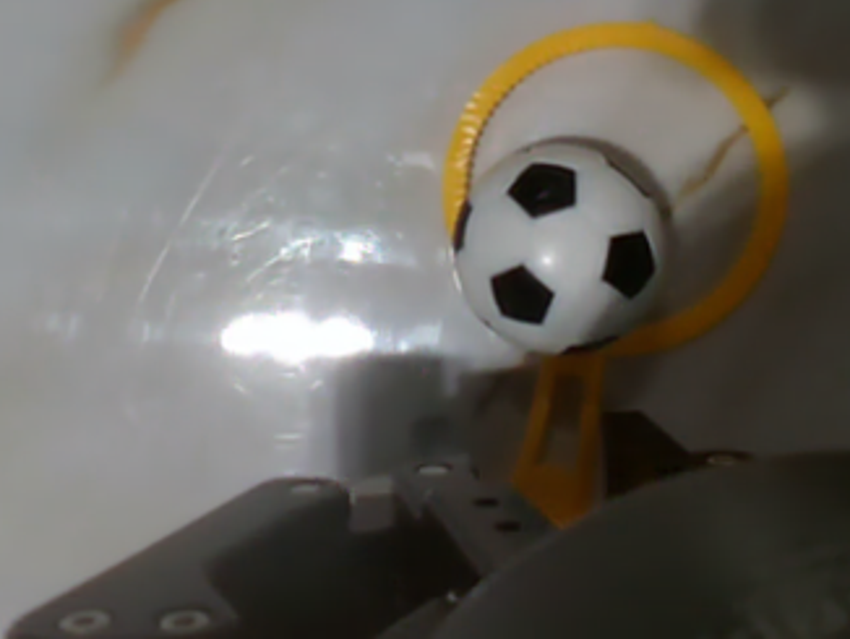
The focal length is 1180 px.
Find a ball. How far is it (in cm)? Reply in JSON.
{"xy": [561, 220], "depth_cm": 18.6}
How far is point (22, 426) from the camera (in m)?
0.231
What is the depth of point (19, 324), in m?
0.231
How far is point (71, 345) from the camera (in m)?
0.230
